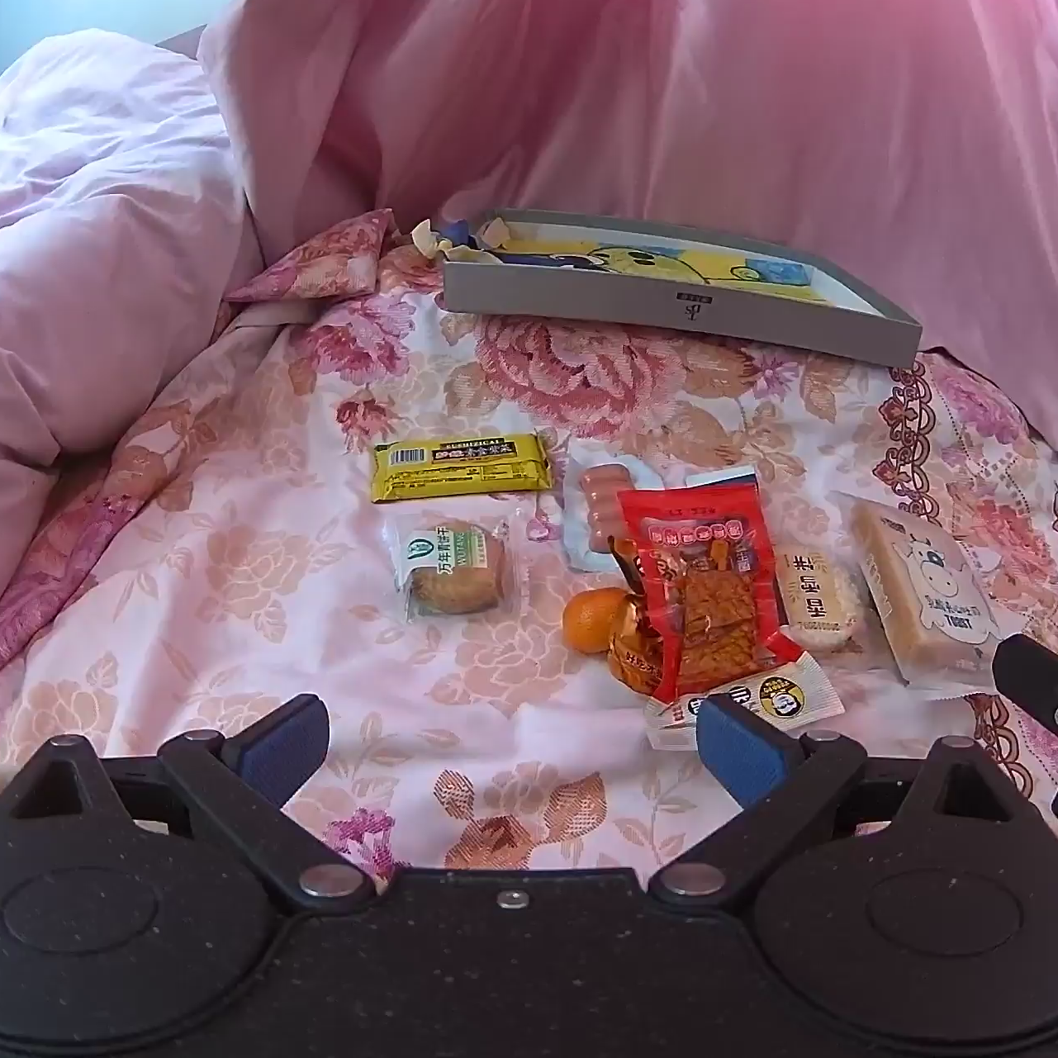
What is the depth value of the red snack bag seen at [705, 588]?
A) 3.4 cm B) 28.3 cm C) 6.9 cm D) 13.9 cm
B
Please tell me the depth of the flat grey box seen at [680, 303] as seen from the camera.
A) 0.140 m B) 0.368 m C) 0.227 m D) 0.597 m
B
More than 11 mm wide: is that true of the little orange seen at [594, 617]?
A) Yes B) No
A
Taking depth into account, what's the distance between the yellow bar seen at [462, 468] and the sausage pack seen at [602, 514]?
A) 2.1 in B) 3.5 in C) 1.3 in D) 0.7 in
B
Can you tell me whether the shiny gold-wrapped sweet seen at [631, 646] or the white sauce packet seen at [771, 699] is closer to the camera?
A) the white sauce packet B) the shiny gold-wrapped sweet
A
